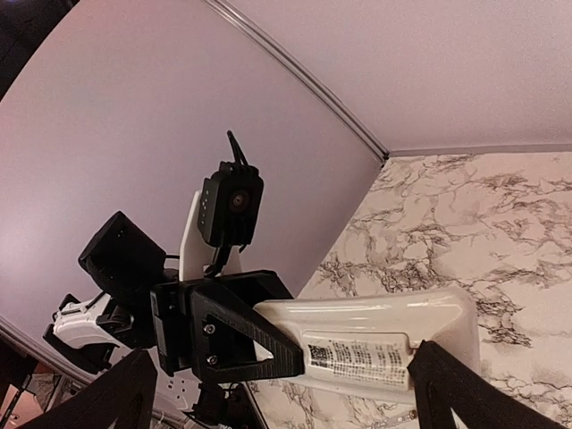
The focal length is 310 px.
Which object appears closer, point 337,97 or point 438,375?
point 438,375

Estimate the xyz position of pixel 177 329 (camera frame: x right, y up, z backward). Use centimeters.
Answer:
(-6.7, -7.8, -18.7)

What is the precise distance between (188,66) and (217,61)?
78mm

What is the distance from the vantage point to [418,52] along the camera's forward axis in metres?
0.474

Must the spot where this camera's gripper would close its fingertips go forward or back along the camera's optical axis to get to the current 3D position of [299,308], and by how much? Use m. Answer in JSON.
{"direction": "forward", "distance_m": 0.055}

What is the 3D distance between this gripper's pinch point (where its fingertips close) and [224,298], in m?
0.088

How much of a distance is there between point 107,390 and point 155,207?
26.79 inches

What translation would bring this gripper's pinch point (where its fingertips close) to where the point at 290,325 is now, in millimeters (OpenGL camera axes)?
(3, -7, -56)

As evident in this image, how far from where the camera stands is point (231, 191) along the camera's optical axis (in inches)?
7.59

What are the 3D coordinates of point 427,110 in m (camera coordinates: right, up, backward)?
(0.325, 0.222, -0.596)

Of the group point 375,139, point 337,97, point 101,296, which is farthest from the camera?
point 375,139

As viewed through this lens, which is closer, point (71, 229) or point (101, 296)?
point (101, 296)

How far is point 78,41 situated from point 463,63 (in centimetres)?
86.2

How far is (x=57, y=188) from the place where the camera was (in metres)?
0.608

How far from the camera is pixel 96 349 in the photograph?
1.406 feet

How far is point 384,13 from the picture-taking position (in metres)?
0.446

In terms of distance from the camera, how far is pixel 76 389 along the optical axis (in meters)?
0.811

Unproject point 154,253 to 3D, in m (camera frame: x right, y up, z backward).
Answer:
(-0.107, -0.035, -0.249)

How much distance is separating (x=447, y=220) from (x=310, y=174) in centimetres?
39.9

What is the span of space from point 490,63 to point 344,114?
1.561 feet

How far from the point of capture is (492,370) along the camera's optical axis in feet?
0.948

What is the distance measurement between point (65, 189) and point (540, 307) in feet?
3.036

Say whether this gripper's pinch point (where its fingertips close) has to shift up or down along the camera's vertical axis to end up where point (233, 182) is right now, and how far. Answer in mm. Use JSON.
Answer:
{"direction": "up", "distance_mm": 70}

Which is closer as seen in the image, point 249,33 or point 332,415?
point 332,415

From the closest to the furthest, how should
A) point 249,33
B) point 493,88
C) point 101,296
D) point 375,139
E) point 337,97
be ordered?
point 101,296, point 493,88, point 249,33, point 337,97, point 375,139

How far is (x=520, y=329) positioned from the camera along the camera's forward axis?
0.290 m

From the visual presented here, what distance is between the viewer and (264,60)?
0.757 m
